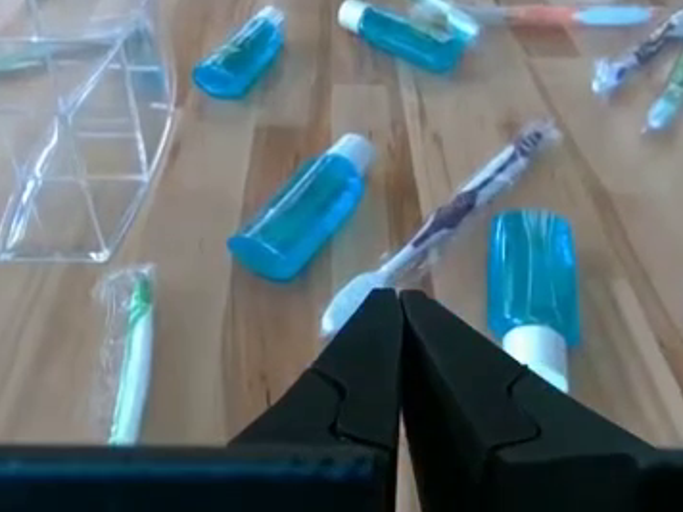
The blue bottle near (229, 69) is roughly 1.3 inches across.
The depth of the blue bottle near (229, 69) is 15.2 inches.
